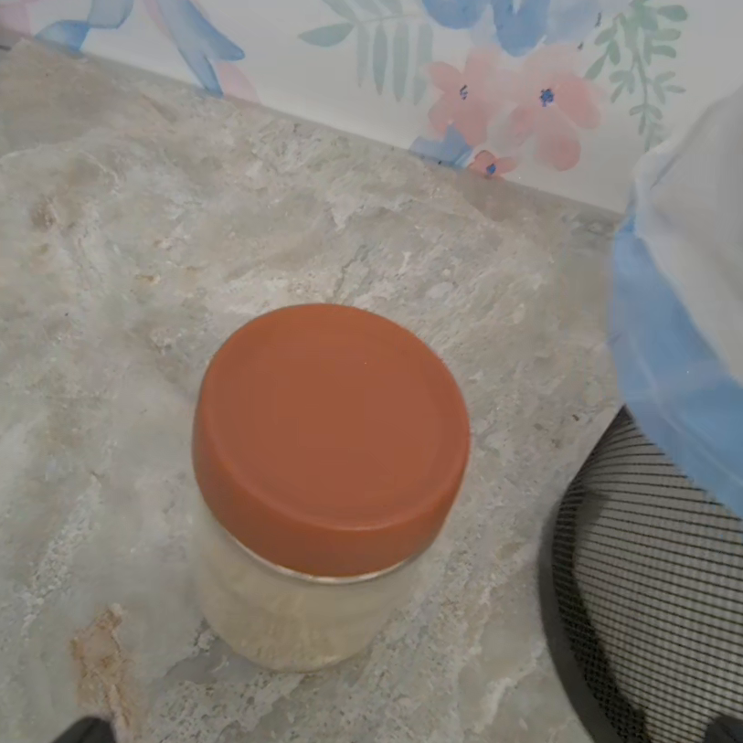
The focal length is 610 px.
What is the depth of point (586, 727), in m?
0.257
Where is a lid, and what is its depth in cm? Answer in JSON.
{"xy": [328, 429], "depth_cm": 17.4}
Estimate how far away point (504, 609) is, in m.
0.279
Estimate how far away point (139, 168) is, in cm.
40.0
